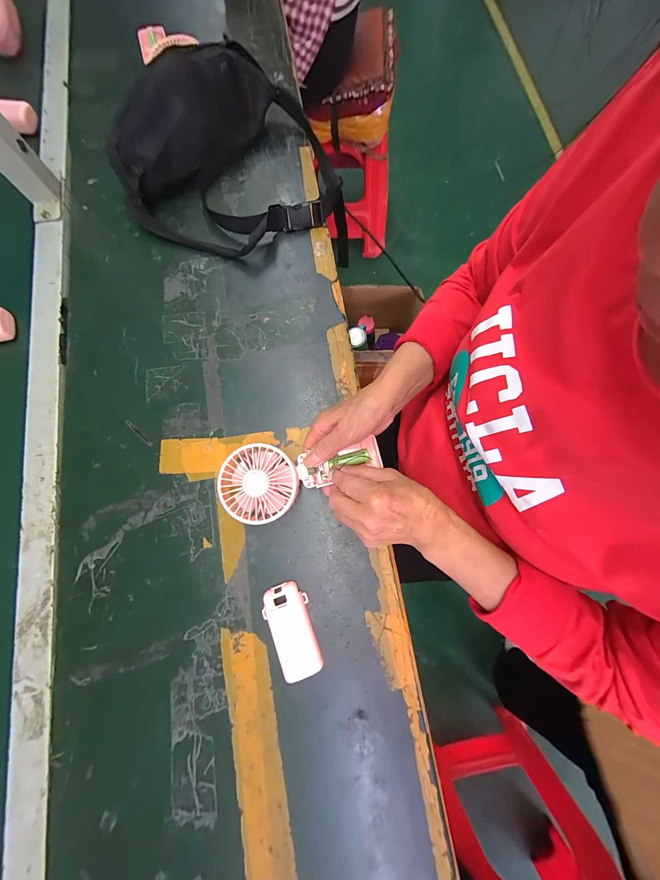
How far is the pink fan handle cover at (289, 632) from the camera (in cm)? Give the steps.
Endpoints: (277, 585), (310, 677)
Real size ≈ 10.9 cm
Size in pixels = sqrt((310 - 277)^2 + (677 - 585)^2) = 98 px
Focal length ≈ 280 px
Distance from the camera = focal length * real size / size in pixels = 280 * 10.9 / 98 = 31.1 cm
